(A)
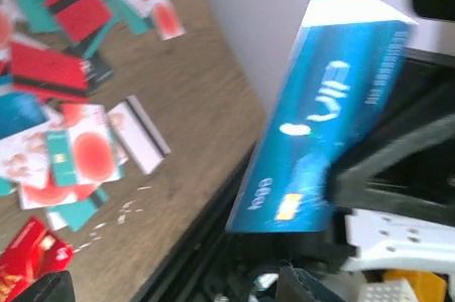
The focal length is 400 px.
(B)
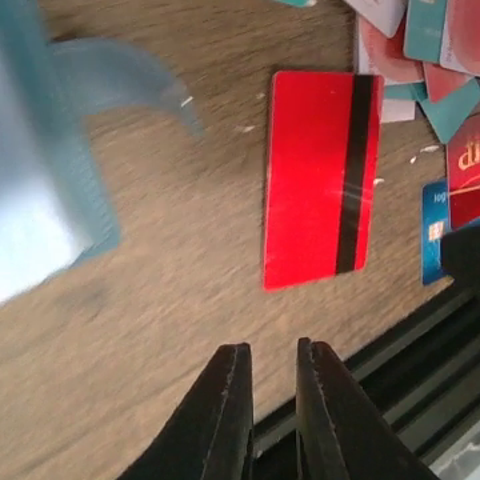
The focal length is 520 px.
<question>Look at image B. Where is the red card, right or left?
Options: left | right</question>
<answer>right</answer>
